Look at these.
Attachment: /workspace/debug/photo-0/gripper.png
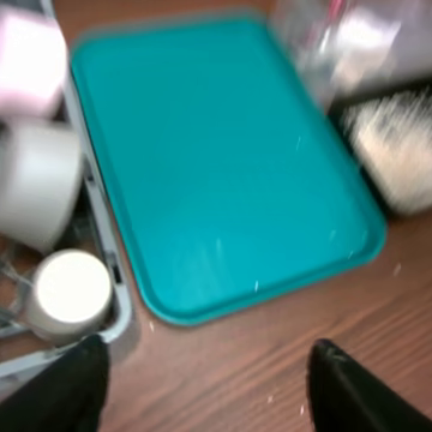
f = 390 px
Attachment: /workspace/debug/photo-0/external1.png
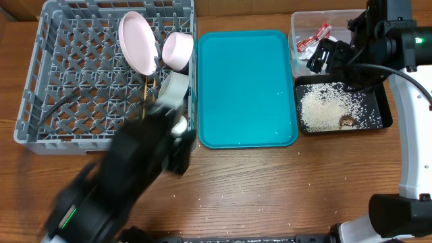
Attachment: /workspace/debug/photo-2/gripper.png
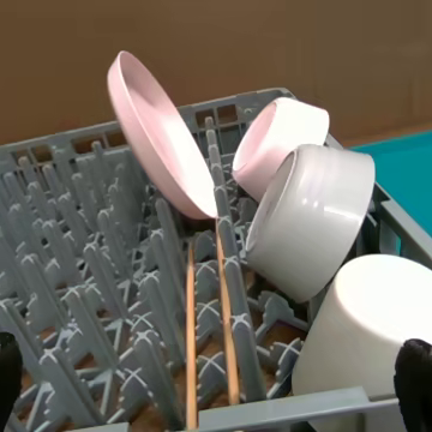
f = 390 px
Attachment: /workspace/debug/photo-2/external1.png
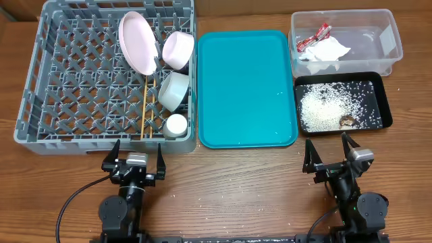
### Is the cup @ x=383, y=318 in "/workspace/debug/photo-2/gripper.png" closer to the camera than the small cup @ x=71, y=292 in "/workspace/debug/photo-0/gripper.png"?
yep

